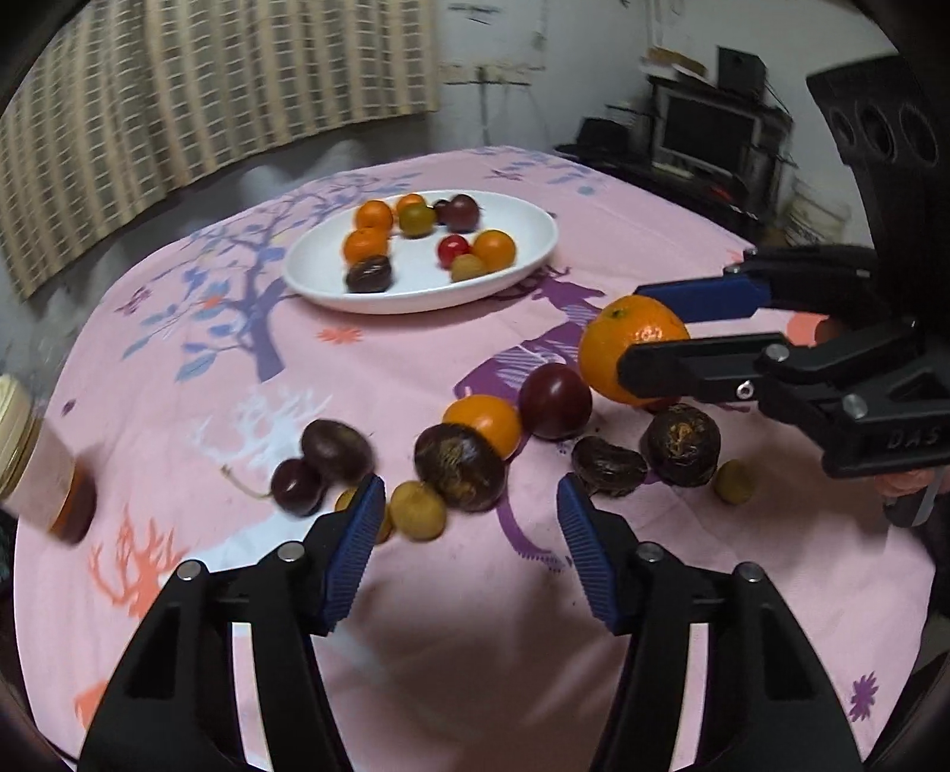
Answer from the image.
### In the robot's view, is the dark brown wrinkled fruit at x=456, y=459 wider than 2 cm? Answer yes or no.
yes

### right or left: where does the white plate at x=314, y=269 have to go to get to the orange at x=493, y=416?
right

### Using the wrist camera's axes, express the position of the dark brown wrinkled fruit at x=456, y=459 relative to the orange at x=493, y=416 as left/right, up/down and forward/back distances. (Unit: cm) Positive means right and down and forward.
[-1.6, +1.6, -2.1]

